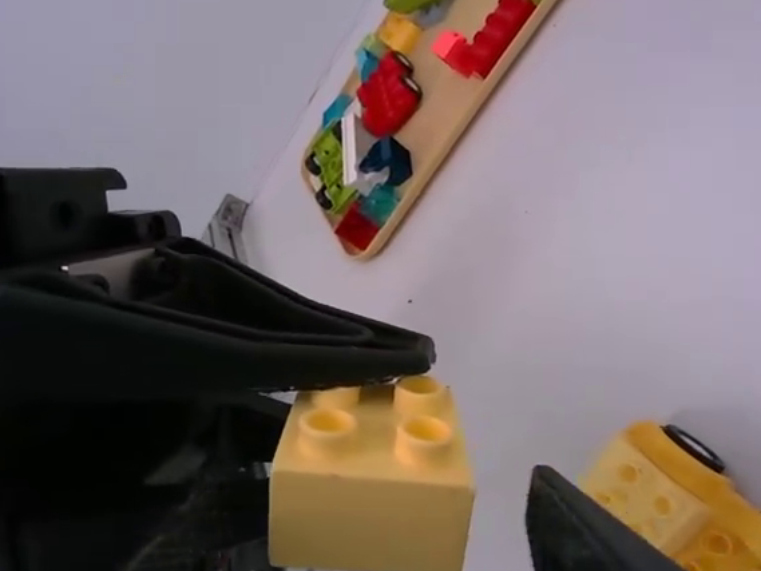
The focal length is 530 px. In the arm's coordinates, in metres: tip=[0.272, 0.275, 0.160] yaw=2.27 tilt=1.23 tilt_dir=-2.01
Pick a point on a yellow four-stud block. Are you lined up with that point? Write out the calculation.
Yellow four-stud block: at (369, 524)
Where the gripper would land if lowered vertically: (374, 497)
Error right in the picture: about 0.007 m
Error up in the picture: about -0.006 m
Picture right, in the arm's axes = (cos(yaw), sin(yaw)) = (cos(2.27), sin(2.27)) = (-0.644, 0.765)
Picture up, in the arm's axes = (-sin(yaw), cos(yaw)) = (-0.765, -0.644)
Move = error right * picture right + error up * picture up = 0.007 * (-0.644, 0.765) + (-0.006) * (-0.765, -0.644) = (0.000, 0.009) m
New position = tip + move = (0.272, 0.275) + (0.000, 0.009) = (0.272, 0.284) m
Distance to move = sqrt(0.000^2 + 0.009^2) = 0.009 m
Lined up (within 0.02 m)? 0.009 < 0.02, so yes
